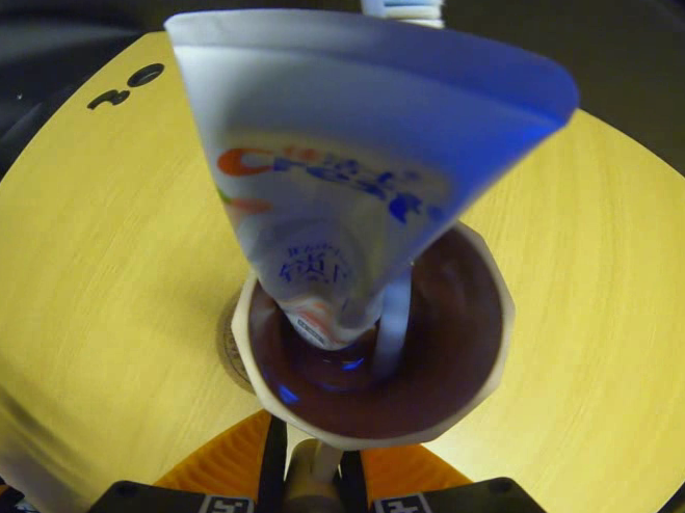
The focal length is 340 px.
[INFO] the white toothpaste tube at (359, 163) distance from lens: 1.9 inches.
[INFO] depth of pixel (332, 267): 2.8 inches.
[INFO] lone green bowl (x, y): Not in this picture.
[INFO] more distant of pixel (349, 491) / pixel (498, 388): Pixel (498, 388).
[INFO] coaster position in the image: (227, 350)
